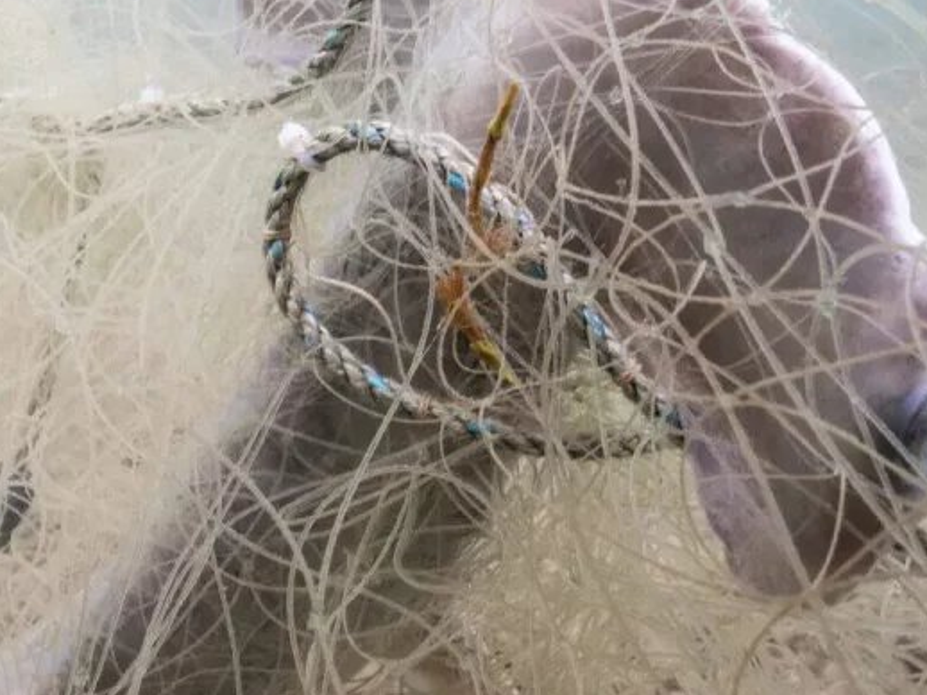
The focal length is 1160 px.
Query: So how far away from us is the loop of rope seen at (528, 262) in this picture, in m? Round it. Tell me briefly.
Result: The loop of rope seen at (528, 262) has a depth from the camera of 0.38 m.
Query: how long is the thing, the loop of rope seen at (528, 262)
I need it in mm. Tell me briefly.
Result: The real-world length of the loop of rope seen at (528, 262) comes to approximately 160 mm.
